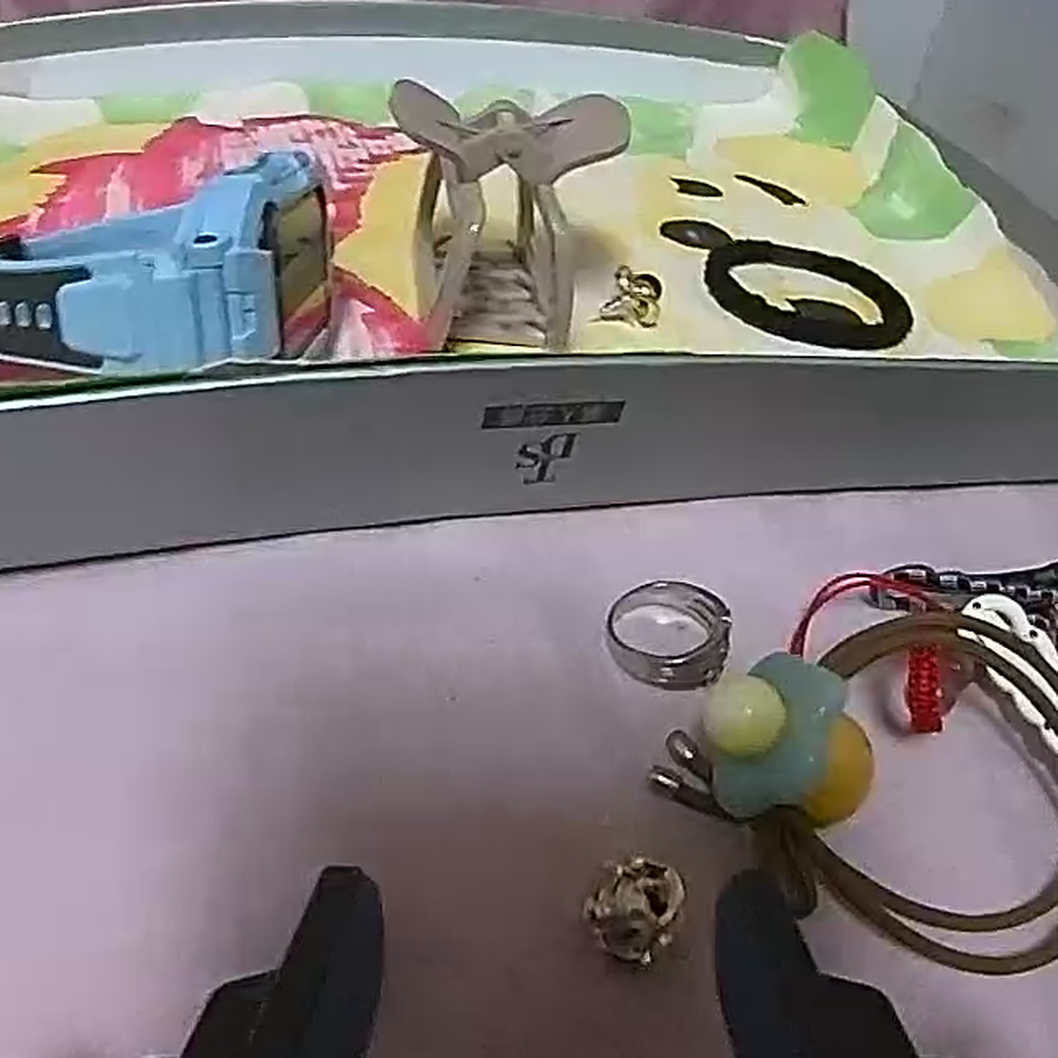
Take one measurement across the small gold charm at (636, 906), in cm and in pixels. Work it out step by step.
Actual size: about 1.5 cm
Edges: (609, 957), (661, 862)
Apparent size = sqrt((661 - 609)^2 + (957 - 862)^2) = 108 px
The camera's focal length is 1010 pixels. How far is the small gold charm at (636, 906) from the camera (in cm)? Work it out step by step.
Distance from the camera = focal length * actual size / apparent size = 1010 * 1.5 / 108 = 14.0 cm
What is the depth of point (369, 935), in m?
0.11
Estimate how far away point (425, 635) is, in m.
0.16
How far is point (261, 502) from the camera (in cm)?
15.8
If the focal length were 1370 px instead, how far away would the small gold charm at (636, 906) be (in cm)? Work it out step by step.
Distance from the camera = focal length * actual size / apparent size = 1370 * 1.5 / 108 = 19.0 cm
